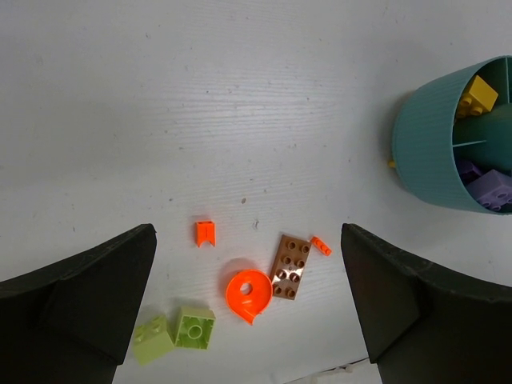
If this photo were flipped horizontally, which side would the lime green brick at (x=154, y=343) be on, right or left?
Right.

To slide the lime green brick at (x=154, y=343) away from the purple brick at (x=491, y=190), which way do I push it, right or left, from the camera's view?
Left.

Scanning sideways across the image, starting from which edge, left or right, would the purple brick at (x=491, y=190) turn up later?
Left.

